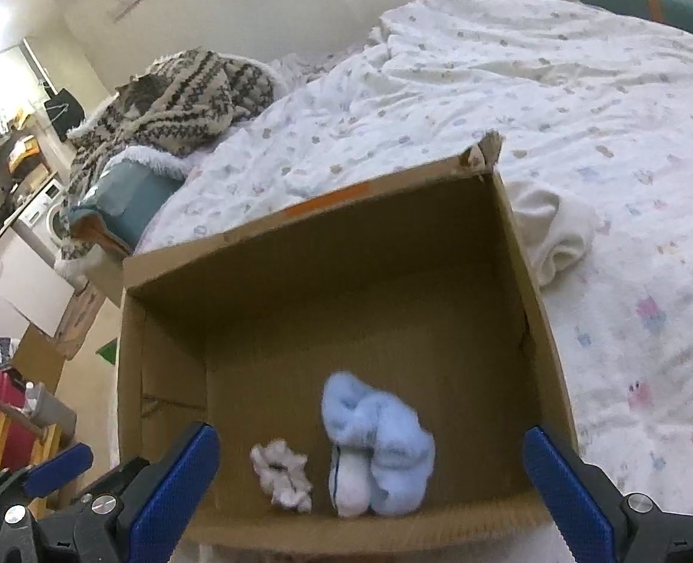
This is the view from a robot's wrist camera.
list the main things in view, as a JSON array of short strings ["cardboard box", "light blue fuzzy item", "small beige crumpled item", "white rolled item", "bed with printed white sheet", "cream cloth", "patterned blanket", "blue gripper fingers"]
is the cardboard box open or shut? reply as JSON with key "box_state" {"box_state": "open"}
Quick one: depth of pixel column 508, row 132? It's about 48.3 centimetres away.
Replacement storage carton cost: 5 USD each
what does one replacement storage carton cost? 5 USD
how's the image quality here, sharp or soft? a bit soft and grainy
